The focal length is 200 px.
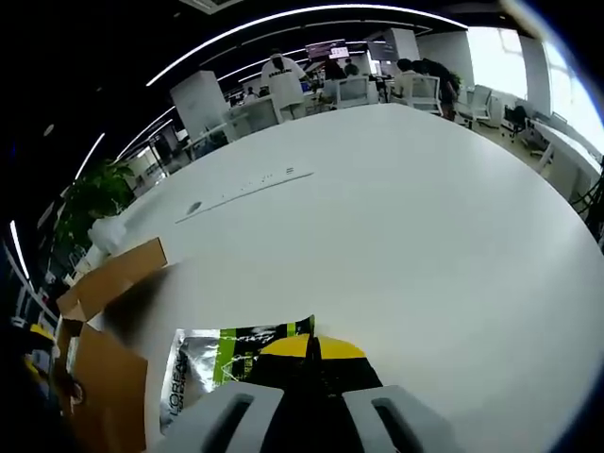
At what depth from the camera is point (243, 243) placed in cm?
23.0

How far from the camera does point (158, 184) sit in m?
0.862

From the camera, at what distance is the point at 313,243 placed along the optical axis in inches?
7.83

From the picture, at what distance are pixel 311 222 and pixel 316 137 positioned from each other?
34.4 centimetres

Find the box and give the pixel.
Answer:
(104, 283)

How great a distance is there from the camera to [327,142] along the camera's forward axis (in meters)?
0.412

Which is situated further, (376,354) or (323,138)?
(323,138)

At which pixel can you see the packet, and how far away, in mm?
(212, 363), 125 mm

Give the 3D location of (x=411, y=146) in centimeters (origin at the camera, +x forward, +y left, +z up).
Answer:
(30.4, -18.6, 18.0)

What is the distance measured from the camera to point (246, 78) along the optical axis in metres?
4.360

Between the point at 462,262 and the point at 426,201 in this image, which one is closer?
the point at 462,262

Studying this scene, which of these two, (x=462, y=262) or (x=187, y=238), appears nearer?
(x=462, y=262)

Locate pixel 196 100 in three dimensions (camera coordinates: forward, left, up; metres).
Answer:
(3.319, 2.798, 3.502)

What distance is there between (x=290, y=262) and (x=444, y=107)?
296.5cm

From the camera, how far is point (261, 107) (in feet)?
4.356

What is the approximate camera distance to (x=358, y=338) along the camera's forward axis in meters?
0.124

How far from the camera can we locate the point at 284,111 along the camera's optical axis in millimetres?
2079

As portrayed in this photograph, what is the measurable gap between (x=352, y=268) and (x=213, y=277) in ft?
0.494

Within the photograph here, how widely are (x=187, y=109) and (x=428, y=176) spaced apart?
5.534 meters
